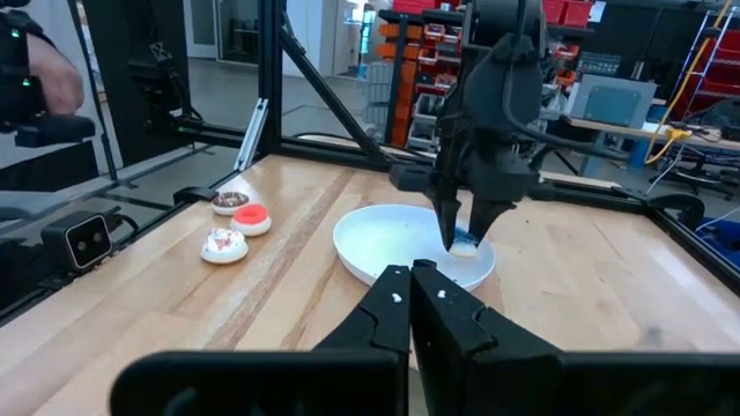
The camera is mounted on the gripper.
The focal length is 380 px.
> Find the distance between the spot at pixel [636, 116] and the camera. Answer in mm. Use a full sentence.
The depth of the spot at pixel [636, 116] is 1812 mm.
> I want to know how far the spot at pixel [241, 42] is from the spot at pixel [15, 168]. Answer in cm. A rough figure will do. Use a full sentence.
The spot at pixel [15, 168] lies at a distance from the spot at pixel [241, 42] of about 316 cm.
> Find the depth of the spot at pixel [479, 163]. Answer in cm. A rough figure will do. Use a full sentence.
The camera sees the spot at pixel [479, 163] at a depth of 36 cm.
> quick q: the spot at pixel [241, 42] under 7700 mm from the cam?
Yes.
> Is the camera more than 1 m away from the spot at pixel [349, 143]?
No.
